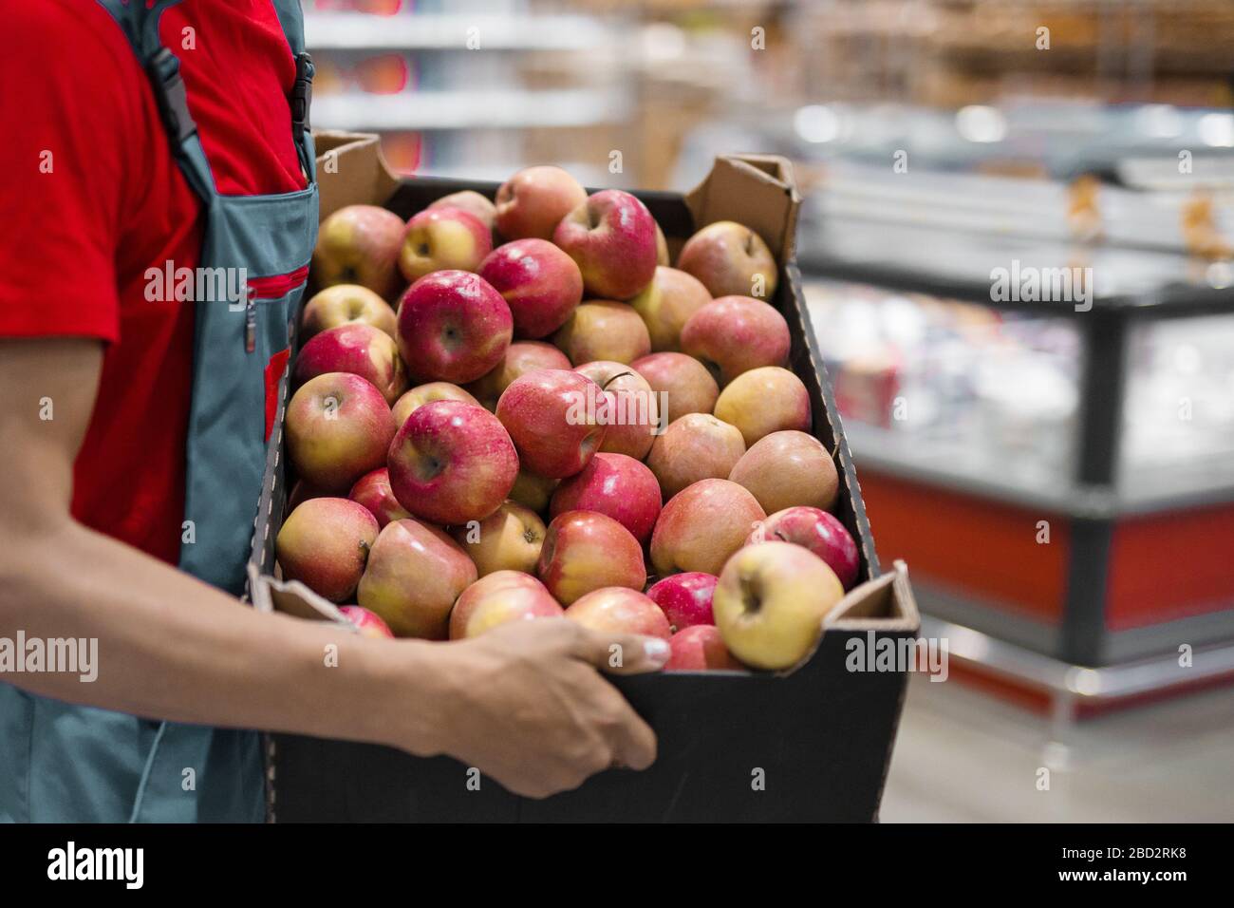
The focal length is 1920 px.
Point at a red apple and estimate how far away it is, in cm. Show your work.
Position in the image: (452, 463)
Edge pixels: (389, 463), (517, 463)
Apparent size = 517 − 389 = 128 px
True size ≈ 8.1 cm
Depth = focal length × true size ÷ apparent size = 1920 × 8.1 ÷ 128 = 121.5 cm
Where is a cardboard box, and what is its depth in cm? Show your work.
Position in the image: (689, 711)
Edge pixels: (486, 183), (689, 821)
Apparent size = √((689 − 486)² + (821 − 183)²) = 670 px
True size ≈ 36.9 cm
Depth = focal length × true size ÷ apparent size = 1920 × 36.9 ÷ 670 = 105.7 cm
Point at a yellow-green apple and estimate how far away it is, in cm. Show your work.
Position in the image: (774, 603)
Edge pixels: (739, 658), (806, 550)
Apparent size = √((806 − 739)² + (658 − 550)²) = 127 px
True size ≈ 7.1 cm
Depth = focal length × true size ÷ apparent size = 1920 × 7.1 ÷ 127 = 107.3 cm
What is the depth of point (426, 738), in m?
1.01
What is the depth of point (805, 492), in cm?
125.7
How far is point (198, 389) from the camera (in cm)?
110.9
